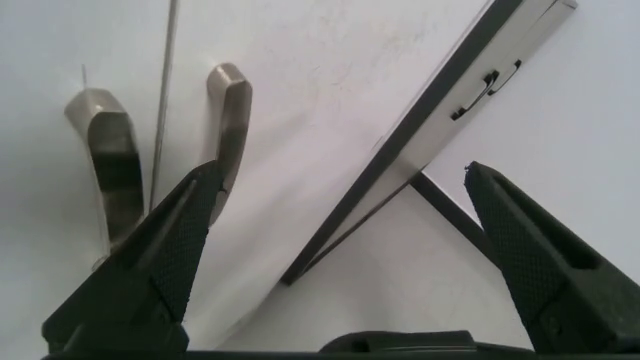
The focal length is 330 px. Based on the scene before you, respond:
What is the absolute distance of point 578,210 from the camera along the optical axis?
84.9cm

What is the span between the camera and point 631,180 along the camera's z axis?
0.756 metres
